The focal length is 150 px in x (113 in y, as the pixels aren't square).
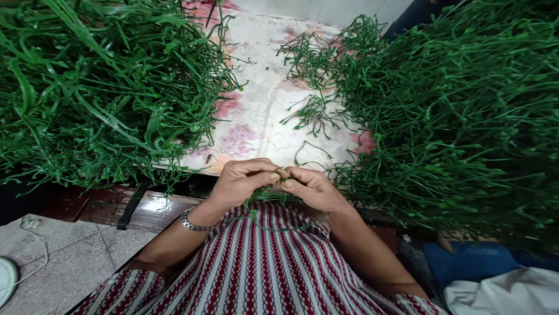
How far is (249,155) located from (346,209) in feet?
0.624

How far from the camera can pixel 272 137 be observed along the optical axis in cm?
30.3

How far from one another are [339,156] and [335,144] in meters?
0.033

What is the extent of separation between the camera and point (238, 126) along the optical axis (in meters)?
0.299

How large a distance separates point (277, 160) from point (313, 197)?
4.69 inches

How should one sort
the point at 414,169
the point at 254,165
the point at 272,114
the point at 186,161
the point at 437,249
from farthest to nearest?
the point at 437,249 > the point at 272,114 > the point at 186,161 > the point at 414,169 > the point at 254,165

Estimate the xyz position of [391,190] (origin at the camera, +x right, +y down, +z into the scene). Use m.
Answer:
(0.150, 0.058, 0.226)

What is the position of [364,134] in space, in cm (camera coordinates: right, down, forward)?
(17.6, -6.5, 33.8)

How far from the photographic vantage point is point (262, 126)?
1.002 feet

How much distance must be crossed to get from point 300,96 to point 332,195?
0.286 m

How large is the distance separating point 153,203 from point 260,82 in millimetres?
618

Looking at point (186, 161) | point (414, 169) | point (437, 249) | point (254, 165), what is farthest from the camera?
point (437, 249)

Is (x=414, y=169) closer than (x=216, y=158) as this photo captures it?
Yes

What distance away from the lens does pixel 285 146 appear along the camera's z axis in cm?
30.2

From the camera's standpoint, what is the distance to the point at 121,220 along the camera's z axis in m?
0.438

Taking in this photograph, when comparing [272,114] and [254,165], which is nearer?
[254,165]

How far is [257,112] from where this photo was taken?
0.317 meters

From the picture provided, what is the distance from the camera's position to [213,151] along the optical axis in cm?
27.3

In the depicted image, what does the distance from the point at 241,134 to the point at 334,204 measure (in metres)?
0.226

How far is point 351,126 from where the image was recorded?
34.1 centimetres

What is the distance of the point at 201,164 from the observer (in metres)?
0.261

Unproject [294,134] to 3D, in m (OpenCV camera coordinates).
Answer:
(0.030, -0.065, 0.315)

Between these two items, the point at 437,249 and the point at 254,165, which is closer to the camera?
the point at 254,165
